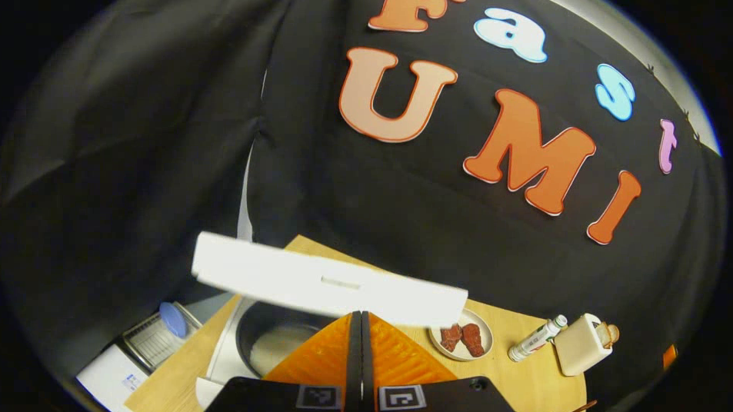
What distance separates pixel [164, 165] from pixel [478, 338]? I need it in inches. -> Around 39.3 inches
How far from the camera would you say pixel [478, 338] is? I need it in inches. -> Around 20.2 inches
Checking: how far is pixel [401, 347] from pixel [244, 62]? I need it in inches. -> Around 35.1 inches
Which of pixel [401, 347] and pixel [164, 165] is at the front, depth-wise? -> Pixel [401, 347]
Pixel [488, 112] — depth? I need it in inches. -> Around 22.9 inches
